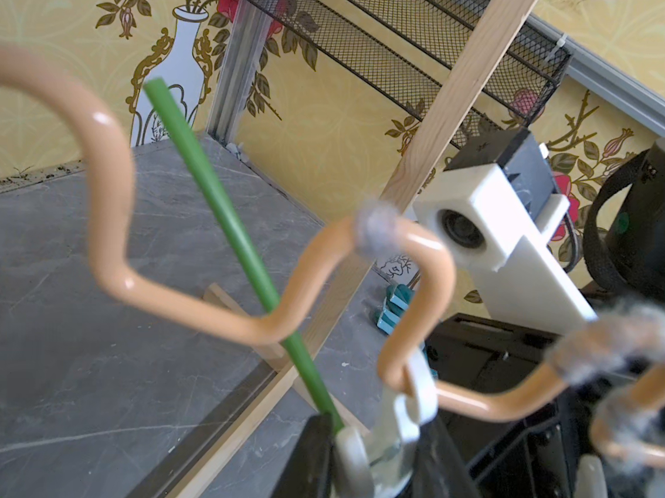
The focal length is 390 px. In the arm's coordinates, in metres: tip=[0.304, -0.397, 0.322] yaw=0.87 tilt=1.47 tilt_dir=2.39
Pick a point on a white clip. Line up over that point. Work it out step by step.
White clip: at (403, 421)
Going straight down, the gripper lands at: (366, 435)
Offset right in the picture ≈ 0.001 m
Offset up in the picture ≈ -0.004 m
Picture right, in the arm's axes = (cos(yaw), sin(yaw)) = (cos(0.87), sin(0.87)) = (0.645, 0.764)
Picture up, in the arm's axes = (-sin(yaw), cos(yaw)) = (-0.764, 0.645)
Move = offset right × picture right + offset up × picture up = 0.001 × (0.645, 0.764) + (-0.004) × (-0.764, 0.645) = (0.004, -0.002) m
Target = tip + move = (0.304, -0.397) + (0.004, -0.002) = (0.308, -0.399) m
Length of the move = √(0.004² + (-0.002)²) = 0.004 m
Lined up before moving (within 0.02 m)? 0.004 < 0.02, so yes
